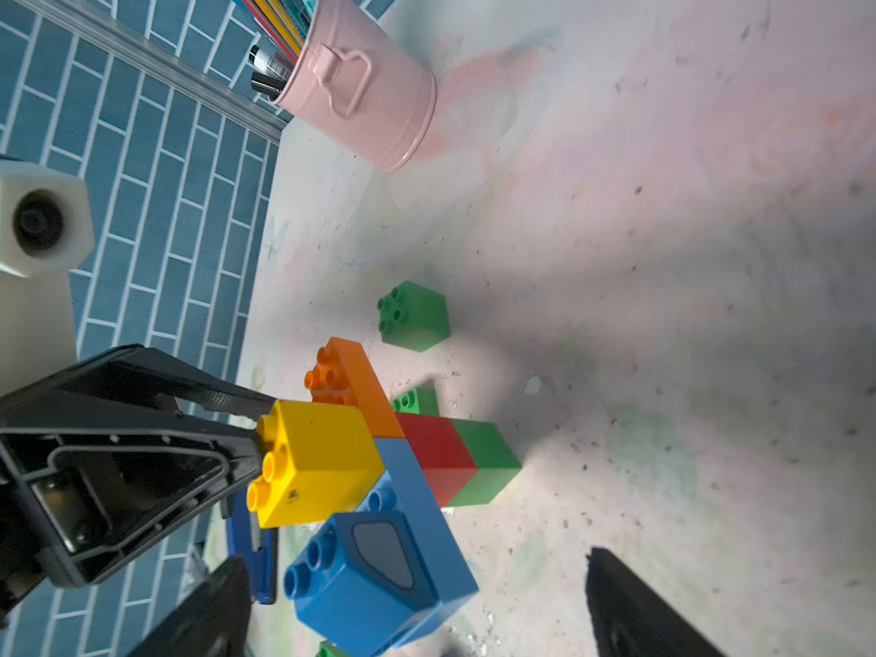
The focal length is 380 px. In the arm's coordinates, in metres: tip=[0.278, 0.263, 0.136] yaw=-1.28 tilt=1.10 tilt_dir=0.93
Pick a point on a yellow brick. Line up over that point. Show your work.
Yellow brick: at (319, 464)
Spot straight below the gripper: (624, 536)
Offset right in the picture ≈ -0.046 m
Offset up in the picture ≈ 0.025 m
Picture right, in the arm's axes = (cos(yaw), sin(yaw)) = (cos(-1.28), sin(-1.28)) = (0.287, -0.958)
Picture up, in the arm's axes = (-sin(yaw), cos(yaw)) = (0.958, 0.287)
Move = offset right × picture right + offset up × picture up = -0.046 × (0.287, -0.958) + 0.025 × (0.958, 0.287) = (0.011, 0.051) m
New position = tip + move = (0.278, 0.263) + (0.011, 0.051) = (0.289, 0.314) m
Distance to move = √(0.011² + 0.051²) = 0.052 m
Lined up before moving (within 0.02 m)? 0.052 ≥ 0.02, so no
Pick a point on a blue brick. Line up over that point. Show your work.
Blue brick: at (364, 586)
Spot straight below the gripper: (624, 536)
Offset right in the picture ≈ -0.024 m
Offset up in the picture ≈ -0.008 m
Picture right, in the arm's axes = (cos(yaw), sin(yaw)) = (cos(-1.28), sin(-1.28)) = (0.287, -0.958)
Picture up, in the arm's axes = (-sin(yaw), cos(yaw)) = (0.958, 0.287)
Move = offset right × picture right + offset up × picture up = -0.024 × (0.287, -0.958) + (-0.008) × (0.958, 0.287) = (-0.015, 0.021) m
New position = tip + move = (0.278, 0.263) + (-0.015, 0.021) = (0.263, 0.284) m
Distance to move = √((-0.015)² + 0.021²) = 0.026 m
Lined up before moving (within 0.02 m)? 0.026 ≥ 0.02, so no
